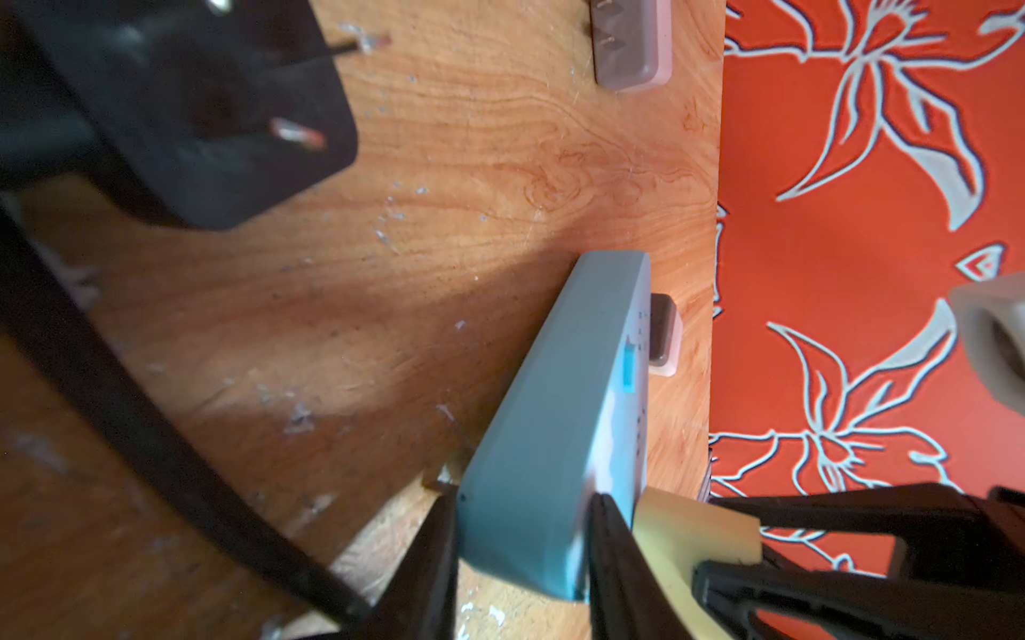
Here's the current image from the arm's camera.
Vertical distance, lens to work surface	78 mm
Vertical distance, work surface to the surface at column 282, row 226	0 mm
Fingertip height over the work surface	26 mm
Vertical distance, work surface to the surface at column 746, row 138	15 mm
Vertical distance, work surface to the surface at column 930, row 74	183 mm
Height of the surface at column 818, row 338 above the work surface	118 mm
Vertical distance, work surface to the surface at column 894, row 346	192 mm
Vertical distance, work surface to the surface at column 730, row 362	17 mm
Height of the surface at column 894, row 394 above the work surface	200 mm
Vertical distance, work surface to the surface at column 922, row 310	209 mm
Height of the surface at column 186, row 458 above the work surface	0 mm
